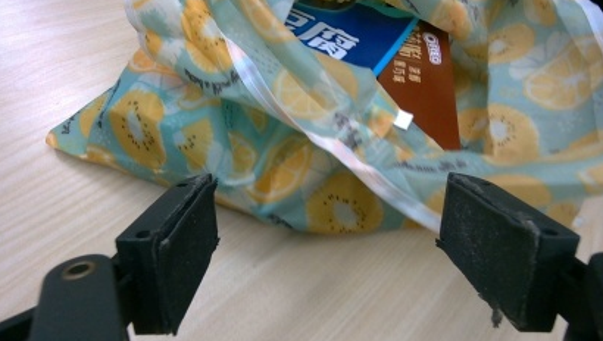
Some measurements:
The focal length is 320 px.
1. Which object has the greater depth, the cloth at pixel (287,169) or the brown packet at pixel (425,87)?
The brown packet is farther.
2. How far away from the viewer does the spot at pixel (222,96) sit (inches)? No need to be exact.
About 6 inches from the camera.
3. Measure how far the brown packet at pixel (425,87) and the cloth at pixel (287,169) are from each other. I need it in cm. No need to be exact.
That's roughly 11 centimetres.
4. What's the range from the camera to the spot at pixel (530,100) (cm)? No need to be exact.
19 centimetres or so.
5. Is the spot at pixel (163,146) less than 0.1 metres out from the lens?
no
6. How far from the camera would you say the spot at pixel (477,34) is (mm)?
Roughly 242 millimetres.
